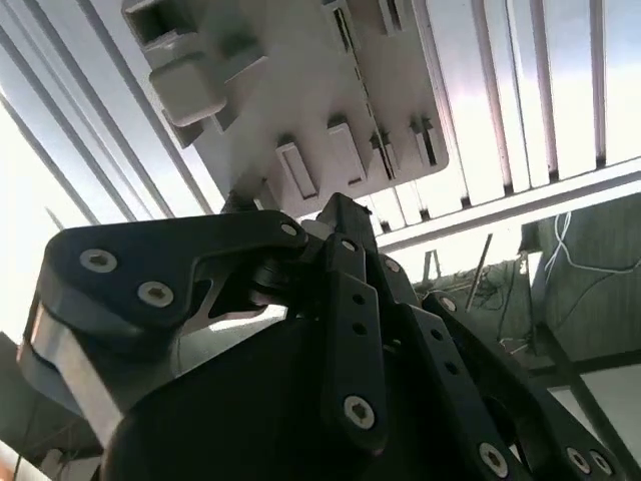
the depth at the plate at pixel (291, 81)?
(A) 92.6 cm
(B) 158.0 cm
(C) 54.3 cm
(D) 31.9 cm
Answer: (D)
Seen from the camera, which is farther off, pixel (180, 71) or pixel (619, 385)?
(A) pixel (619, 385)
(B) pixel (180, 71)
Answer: (A)
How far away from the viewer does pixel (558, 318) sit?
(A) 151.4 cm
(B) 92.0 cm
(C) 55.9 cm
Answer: (A)
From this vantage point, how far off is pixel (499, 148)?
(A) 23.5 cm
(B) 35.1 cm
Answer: (B)
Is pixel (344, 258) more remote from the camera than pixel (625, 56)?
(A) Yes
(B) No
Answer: (B)
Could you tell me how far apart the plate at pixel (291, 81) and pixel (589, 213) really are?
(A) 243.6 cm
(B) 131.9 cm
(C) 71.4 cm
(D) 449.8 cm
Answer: (B)
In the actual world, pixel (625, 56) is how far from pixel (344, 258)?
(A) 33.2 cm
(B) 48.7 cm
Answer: (A)
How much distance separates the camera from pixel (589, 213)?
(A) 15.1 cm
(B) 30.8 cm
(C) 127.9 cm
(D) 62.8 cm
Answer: (C)
